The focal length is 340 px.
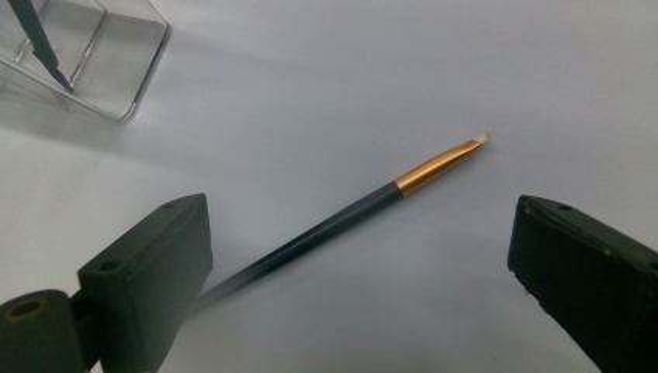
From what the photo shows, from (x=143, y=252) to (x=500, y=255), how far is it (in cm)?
11.9

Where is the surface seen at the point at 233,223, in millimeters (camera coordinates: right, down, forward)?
(-41, 16, 145)

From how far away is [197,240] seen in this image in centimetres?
8.5

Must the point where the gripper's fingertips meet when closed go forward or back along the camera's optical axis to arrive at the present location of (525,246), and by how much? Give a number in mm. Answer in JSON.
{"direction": "back", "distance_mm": 26}

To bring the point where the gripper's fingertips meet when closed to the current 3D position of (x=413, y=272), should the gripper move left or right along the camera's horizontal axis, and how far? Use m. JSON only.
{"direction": "right", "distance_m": 0.024}

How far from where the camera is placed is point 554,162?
0.430 feet

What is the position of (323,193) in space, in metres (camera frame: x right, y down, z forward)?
(-0.002, 0.003, 0.143)

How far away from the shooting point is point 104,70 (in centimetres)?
17.2

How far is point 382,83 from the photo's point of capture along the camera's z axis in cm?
15.0

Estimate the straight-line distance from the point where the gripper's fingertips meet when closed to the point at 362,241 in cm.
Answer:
2.8

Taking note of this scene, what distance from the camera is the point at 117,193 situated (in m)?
0.16

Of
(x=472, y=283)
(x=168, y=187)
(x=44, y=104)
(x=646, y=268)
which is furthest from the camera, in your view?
(x=44, y=104)

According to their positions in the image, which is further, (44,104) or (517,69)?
(44,104)

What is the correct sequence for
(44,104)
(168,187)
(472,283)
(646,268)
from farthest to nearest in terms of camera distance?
(44,104) > (168,187) > (472,283) > (646,268)

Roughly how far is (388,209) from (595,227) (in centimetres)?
7.3

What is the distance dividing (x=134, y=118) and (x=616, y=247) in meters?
0.19

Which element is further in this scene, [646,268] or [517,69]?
[517,69]

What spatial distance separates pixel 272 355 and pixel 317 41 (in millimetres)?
139

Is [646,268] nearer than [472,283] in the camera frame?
Yes

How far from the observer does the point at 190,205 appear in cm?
8.4

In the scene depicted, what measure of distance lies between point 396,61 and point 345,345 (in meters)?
0.12

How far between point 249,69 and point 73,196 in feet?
0.34

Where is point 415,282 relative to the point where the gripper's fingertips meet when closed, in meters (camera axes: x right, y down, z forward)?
(0.024, 0.030, 0.017)

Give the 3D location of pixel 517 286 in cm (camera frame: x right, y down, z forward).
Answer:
(6.9, 3.7, 12.3)

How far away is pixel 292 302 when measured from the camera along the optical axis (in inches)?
5.28

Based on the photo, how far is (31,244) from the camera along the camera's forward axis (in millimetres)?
158

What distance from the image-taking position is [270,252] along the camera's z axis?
137 millimetres
